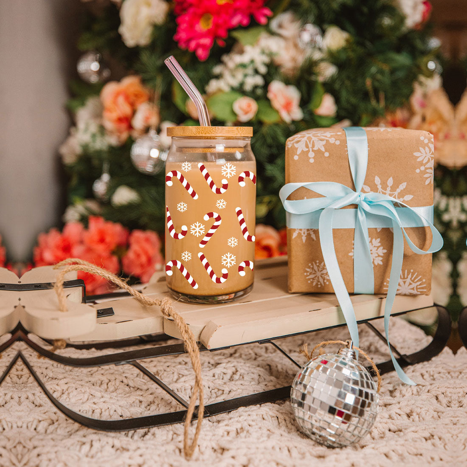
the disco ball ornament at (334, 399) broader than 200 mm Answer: no
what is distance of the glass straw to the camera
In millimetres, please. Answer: 592
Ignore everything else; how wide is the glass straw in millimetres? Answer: 9
